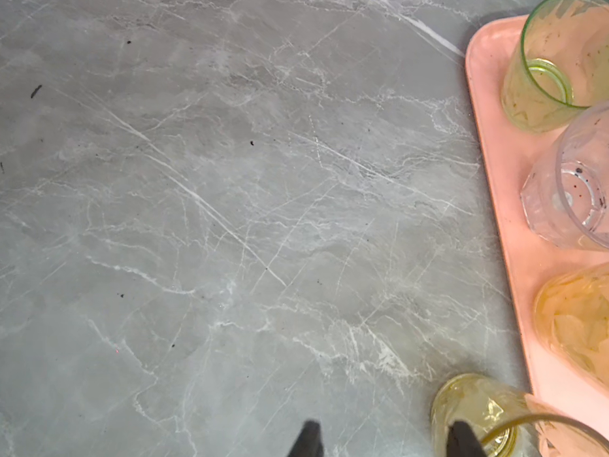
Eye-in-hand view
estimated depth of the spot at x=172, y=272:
13.8 inches
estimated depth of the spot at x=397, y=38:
13.4 inches
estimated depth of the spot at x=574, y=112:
9.4 inches
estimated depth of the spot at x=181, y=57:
14.4 inches
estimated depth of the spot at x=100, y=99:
14.7 inches
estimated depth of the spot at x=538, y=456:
11.3 inches
